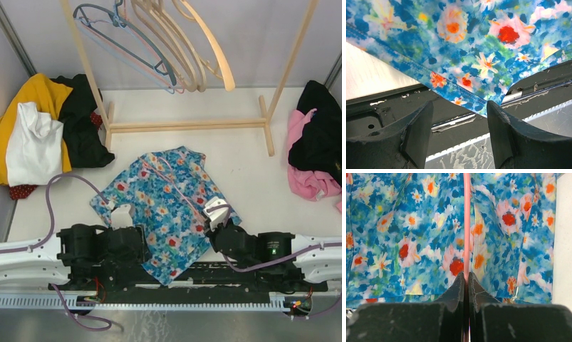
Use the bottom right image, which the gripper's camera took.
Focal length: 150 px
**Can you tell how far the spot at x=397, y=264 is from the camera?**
Roughly 231mm.

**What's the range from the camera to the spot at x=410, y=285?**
Maybe 206mm.

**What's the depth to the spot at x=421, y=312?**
Close to 34mm.

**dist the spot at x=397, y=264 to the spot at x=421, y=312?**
I get 214mm.

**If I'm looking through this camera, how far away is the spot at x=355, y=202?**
The camera is 260mm from the spot at x=355, y=202.

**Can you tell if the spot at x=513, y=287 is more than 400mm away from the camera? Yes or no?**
No

